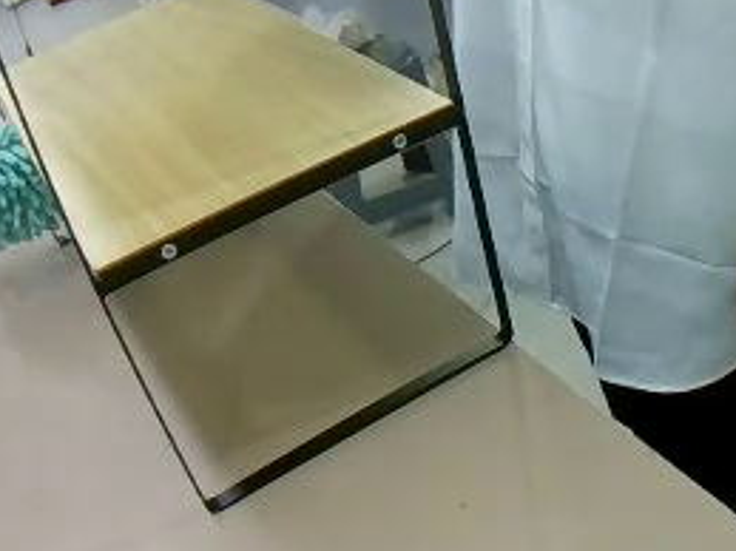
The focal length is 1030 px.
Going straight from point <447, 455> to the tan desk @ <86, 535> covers 216 millimeters.
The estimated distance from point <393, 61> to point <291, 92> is 1800 millimeters.
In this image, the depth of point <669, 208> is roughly 726 millimeters.
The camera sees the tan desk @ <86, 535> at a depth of 569 millimeters.
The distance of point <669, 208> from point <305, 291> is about 271 millimeters.
